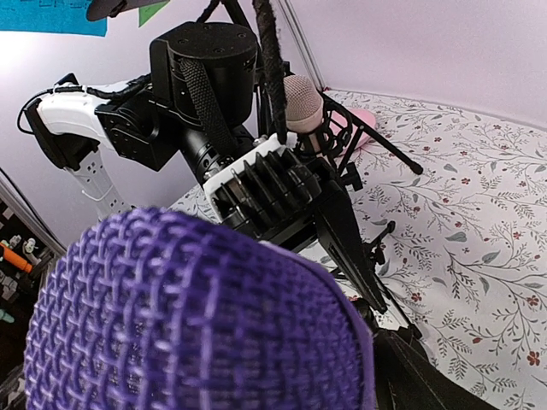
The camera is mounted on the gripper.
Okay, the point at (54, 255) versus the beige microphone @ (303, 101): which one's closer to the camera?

The beige microphone @ (303, 101) is the nearer one.

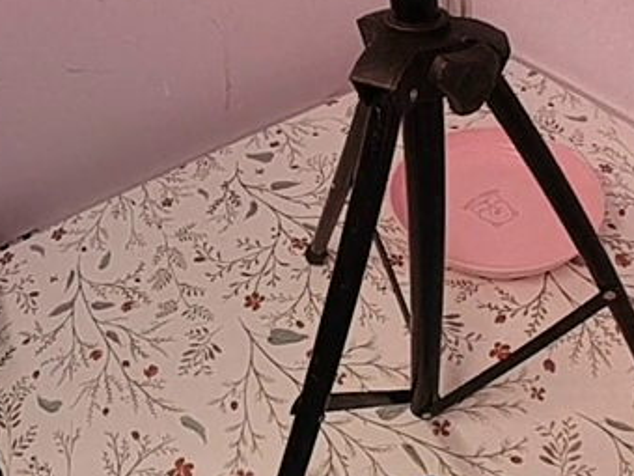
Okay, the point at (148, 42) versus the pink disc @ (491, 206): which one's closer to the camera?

The pink disc @ (491, 206) is the nearer one.

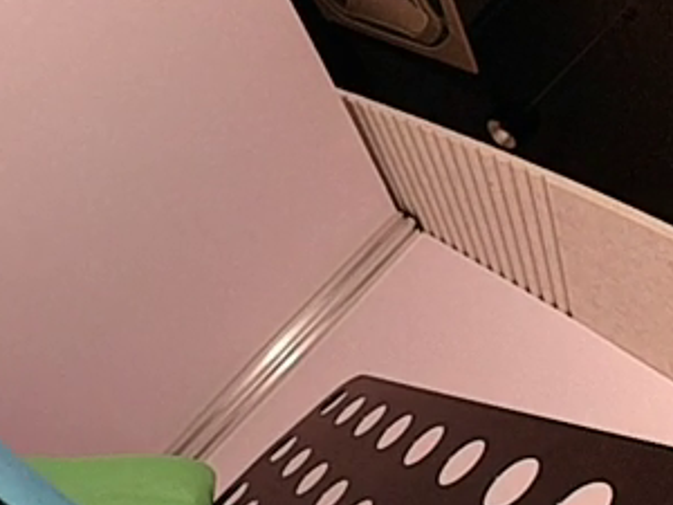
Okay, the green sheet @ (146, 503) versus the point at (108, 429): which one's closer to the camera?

The green sheet @ (146, 503) is the nearer one.

